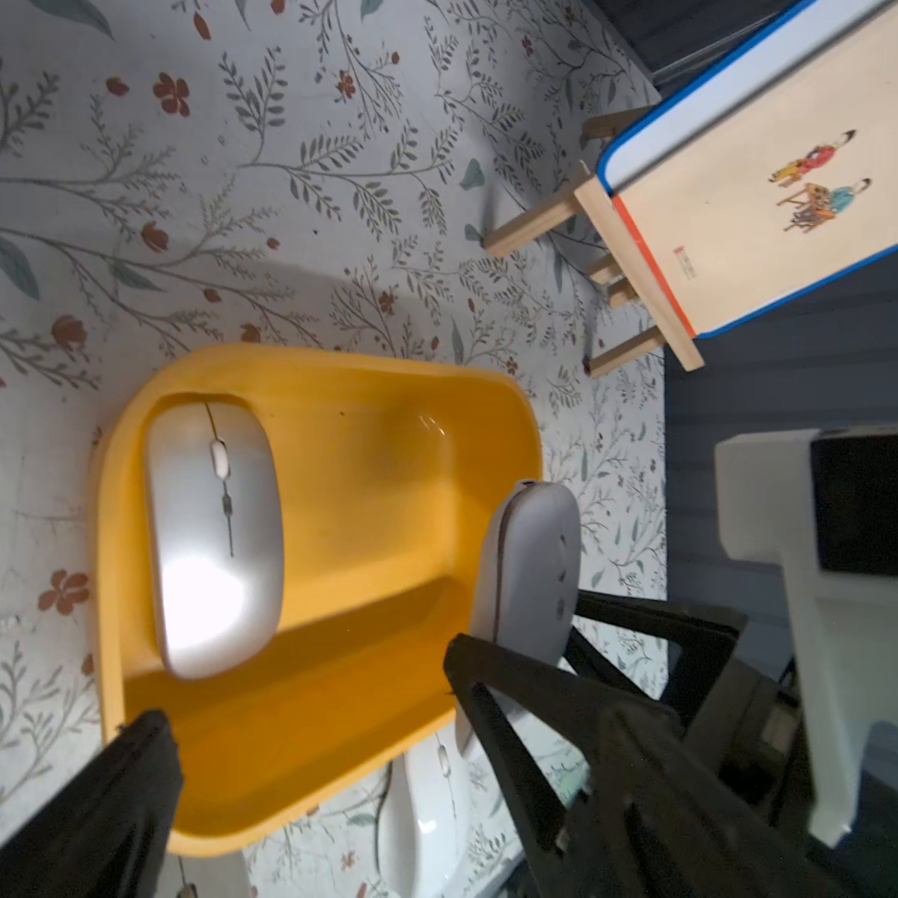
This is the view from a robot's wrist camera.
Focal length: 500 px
Input: Is the gripper's right side, from the camera's view, the side facing the silver-grey computer mouse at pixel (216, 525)?
Output: no
Input: Relative to the silver-grey computer mouse, is a rightward gripper move in the camera view a move away from or toward it?
Output: away from
